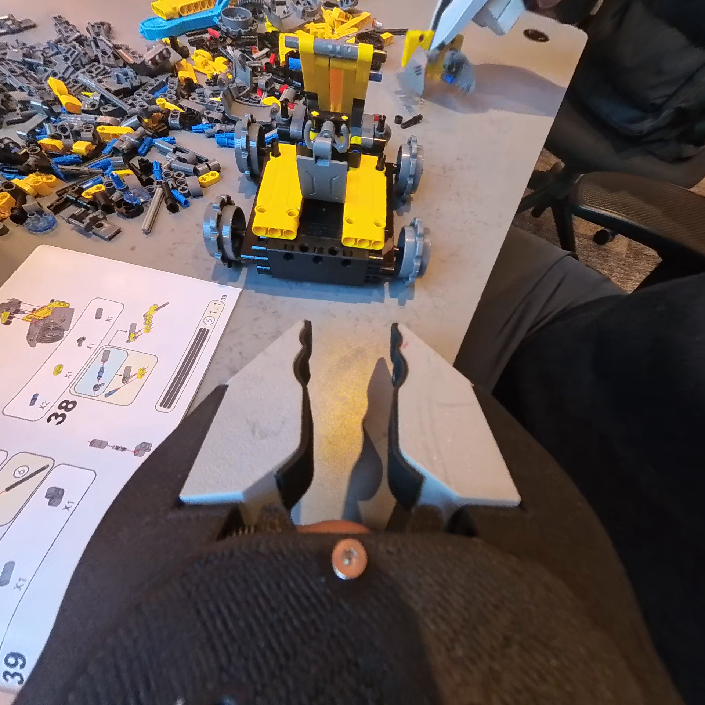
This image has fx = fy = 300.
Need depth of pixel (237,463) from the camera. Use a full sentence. Looking through the camera, pixel (237,463) is about 7.0 centimetres away.
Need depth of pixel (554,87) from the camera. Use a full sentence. Looking through the camera, pixel (554,87) is about 33.7 centimetres away.
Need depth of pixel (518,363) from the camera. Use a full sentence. Looking through the camera, pixel (518,363) is about 25.8 centimetres away.
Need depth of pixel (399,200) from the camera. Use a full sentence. Looking through the camera, pixel (399,200) is about 23.2 centimetres away.
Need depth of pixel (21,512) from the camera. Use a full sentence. Looking through the camera, pixel (21,512) is about 11.7 centimetres away.
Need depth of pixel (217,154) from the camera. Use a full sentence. Looking through the camera, pixel (217,154) is about 23.4 centimetres away.
